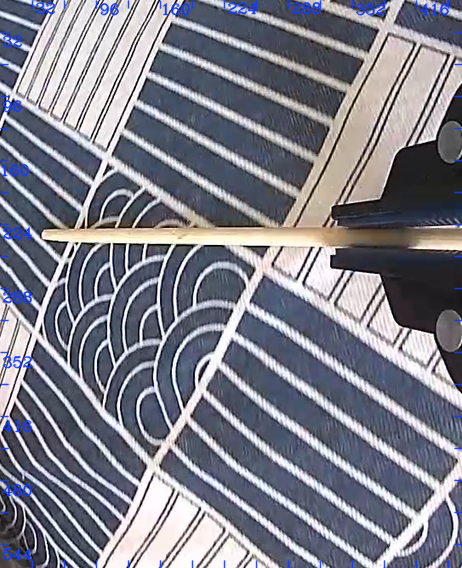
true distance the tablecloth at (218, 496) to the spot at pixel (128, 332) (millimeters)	61
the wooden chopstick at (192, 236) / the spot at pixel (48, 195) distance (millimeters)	74
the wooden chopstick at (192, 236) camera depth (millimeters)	154
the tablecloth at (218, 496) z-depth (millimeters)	152
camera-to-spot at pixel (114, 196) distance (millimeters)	175
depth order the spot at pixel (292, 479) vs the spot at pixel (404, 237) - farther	spot at pixel (292, 479)
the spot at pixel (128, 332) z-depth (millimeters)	171
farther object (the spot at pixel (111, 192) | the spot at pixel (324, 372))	spot at pixel (111, 192)
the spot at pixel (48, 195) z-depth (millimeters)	193
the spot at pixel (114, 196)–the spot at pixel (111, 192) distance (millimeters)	2
